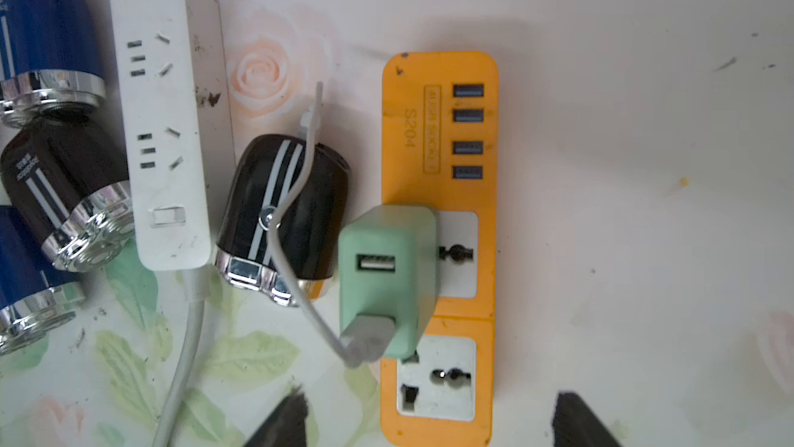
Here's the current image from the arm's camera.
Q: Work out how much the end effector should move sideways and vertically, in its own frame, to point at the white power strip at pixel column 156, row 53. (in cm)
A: The sideways and vertical offset from the gripper's axis to the white power strip at pixel column 156, row 53 is 13.3 cm left and 5.2 cm up.
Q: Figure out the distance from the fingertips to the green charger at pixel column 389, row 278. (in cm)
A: The separation between the fingertips and the green charger at pixel column 389, row 278 measures 4.0 cm.
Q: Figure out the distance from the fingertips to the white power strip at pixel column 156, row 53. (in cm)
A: The separation between the fingertips and the white power strip at pixel column 156, row 53 measures 19.7 cm.
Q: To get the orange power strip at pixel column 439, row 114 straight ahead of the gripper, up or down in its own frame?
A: In the gripper's own frame, the vertical direction toward the orange power strip at pixel column 439, row 114 is up.
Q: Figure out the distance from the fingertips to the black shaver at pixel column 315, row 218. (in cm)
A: The separation between the fingertips and the black shaver at pixel column 315, row 218 measures 10.7 cm.
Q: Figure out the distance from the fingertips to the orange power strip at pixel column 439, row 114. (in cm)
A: The separation between the fingertips and the orange power strip at pixel column 439, row 114 measures 10.7 cm.
